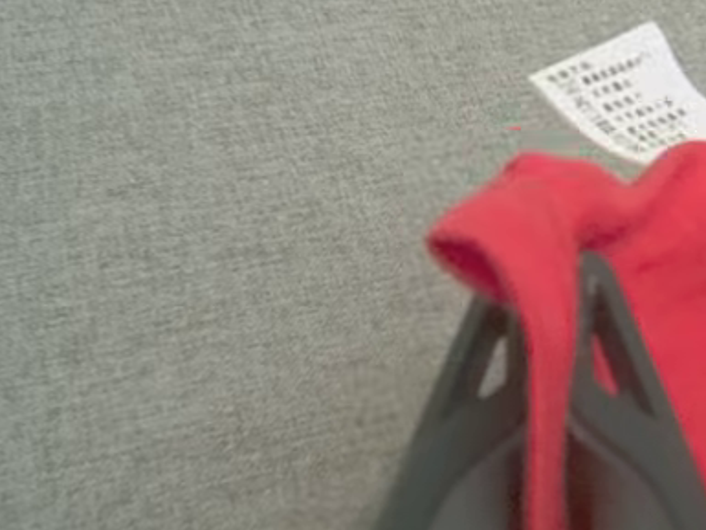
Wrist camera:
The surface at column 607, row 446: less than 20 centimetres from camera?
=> Yes.
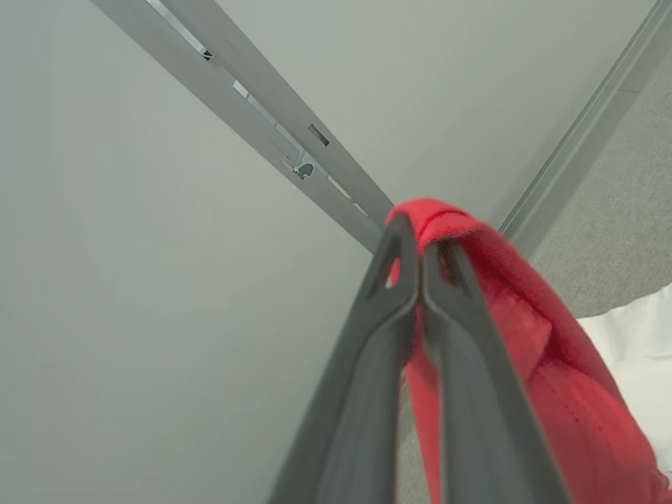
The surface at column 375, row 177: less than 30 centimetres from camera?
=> No.
